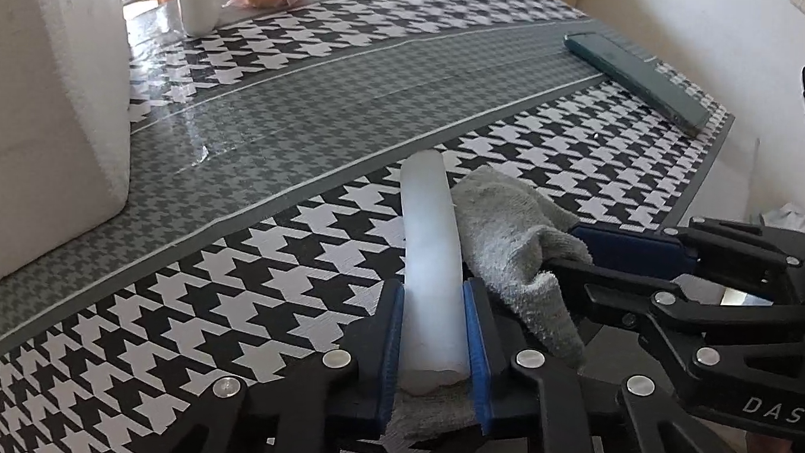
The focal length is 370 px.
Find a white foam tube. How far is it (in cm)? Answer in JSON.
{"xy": [433, 353], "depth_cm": 9.8}
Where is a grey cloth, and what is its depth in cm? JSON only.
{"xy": [509, 227], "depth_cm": 12.9}
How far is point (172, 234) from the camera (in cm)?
13.5
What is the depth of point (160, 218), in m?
0.139
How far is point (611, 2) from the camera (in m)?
0.953
